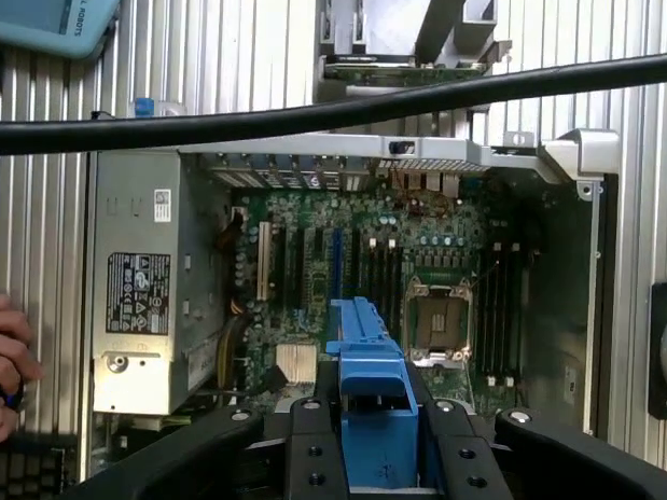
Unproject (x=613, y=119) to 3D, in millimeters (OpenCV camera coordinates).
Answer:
(329, -154, 495)

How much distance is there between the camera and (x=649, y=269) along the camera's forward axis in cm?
49.3

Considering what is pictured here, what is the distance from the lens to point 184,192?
1.136 feet

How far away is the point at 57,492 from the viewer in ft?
1.561

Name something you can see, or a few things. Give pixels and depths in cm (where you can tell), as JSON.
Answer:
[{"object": "motherboard", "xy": [358, 264], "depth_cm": 47.8}, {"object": "black cable", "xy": [314, 113]}, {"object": "blue carrier", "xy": [371, 399], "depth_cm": 11.7}]

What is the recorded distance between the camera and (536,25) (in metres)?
0.497

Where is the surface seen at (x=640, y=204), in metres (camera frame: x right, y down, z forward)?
(0.362, -0.054, 0.494)

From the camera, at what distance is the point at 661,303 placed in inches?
19.30

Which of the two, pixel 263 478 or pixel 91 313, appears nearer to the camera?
pixel 263 478

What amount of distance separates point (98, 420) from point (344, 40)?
1.503 ft

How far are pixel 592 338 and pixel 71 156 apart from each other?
57.4 centimetres

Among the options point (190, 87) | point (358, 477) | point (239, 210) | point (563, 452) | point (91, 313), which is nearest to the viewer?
point (563, 452)

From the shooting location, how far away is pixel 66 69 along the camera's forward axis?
0.504 metres

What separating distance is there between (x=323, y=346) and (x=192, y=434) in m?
0.393

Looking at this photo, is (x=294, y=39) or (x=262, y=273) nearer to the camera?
(x=262, y=273)

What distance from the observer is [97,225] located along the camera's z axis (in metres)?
0.335

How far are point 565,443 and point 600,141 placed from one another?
311 millimetres

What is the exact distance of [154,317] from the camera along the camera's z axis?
1.095 ft
